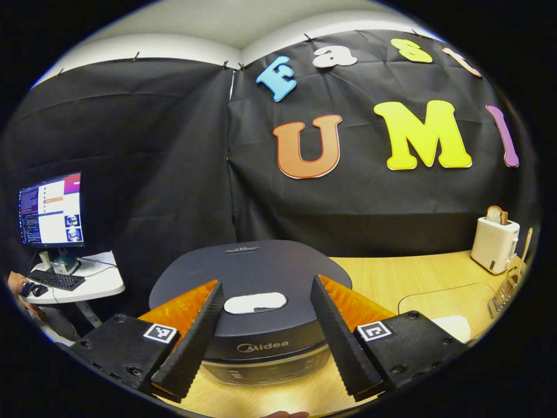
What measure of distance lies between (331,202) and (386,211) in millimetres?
192

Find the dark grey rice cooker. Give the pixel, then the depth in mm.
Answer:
(249,267), 196 mm

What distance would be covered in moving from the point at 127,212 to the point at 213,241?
46.1cm

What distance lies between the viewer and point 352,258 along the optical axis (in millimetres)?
592

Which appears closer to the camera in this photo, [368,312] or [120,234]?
[368,312]

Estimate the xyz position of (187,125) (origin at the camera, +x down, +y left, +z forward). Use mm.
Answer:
(-478, 451, 755)

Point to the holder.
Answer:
(505, 292)

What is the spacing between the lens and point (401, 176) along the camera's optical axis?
480mm

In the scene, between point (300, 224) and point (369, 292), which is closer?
point (369, 292)

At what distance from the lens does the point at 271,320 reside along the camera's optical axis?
0.111 m

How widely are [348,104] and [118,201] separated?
1067 millimetres

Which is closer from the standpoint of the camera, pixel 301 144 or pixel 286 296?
pixel 286 296

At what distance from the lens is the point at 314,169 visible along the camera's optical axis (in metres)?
0.645

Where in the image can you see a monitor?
(52,209)

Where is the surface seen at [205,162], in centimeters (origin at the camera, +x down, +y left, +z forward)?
(-25.5, 35.3, 81.5)

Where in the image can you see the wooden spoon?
(526,247)

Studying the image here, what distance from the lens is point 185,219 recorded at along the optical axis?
2.540 feet

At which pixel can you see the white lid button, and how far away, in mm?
(255, 302), 131 mm

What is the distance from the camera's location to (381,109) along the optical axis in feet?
1.524

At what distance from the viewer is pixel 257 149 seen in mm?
785

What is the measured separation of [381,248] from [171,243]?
873mm

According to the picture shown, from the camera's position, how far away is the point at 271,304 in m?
0.129
